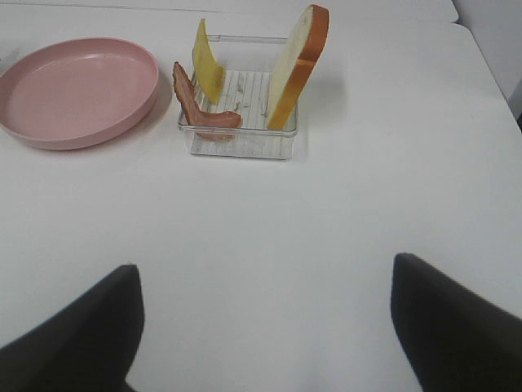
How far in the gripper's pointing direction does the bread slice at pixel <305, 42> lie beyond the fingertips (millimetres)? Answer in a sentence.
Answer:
The approach-axis offset between the TCP and the bread slice at pixel <305, 42> is 344 mm.
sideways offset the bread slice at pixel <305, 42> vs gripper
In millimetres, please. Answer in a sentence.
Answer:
The lateral shift required before the jaws line up with the bread slice at pixel <305, 42> is 53 mm right.
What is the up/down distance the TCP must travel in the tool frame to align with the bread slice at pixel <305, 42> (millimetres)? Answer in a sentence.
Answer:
In the wrist camera image, the vertical offset of the bread slice at pixel <305, 42> from the gripper's pointing line is 54 mm up.
